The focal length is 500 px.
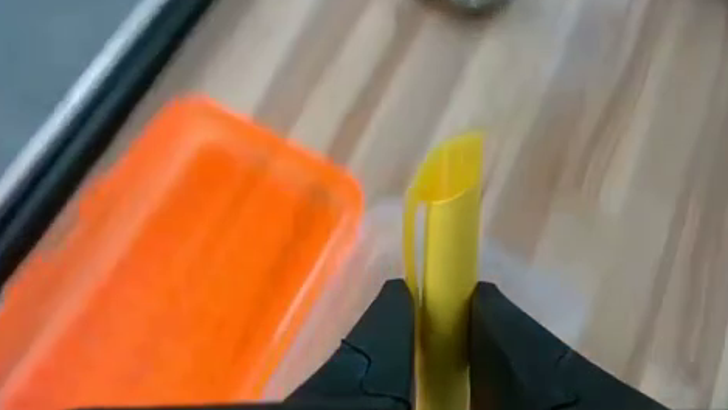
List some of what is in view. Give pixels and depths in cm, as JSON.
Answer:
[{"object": "yellow marker", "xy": [446, 219], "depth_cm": 9.3}]

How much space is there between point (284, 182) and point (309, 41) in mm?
114

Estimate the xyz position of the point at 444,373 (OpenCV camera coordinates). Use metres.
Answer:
(0.016, 0.032, 0.094)

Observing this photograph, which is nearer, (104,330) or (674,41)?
(104,330)

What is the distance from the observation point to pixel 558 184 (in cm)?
33.2

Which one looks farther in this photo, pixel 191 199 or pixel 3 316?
pixel 191 199

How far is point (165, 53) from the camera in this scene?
0.356m

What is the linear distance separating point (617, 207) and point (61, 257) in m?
0.337

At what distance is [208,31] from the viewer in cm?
36.9

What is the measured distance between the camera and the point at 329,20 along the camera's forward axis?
0.375m

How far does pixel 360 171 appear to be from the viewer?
0.333 meters

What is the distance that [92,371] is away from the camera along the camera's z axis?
0.282m

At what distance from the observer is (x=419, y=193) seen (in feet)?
0.324

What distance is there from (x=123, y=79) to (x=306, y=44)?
123 mm

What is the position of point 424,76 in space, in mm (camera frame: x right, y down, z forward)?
(44, -91, 360)

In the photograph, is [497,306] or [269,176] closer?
[497,306]

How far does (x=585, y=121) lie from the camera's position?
34.9 cm

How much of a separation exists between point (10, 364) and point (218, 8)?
260 millimetres
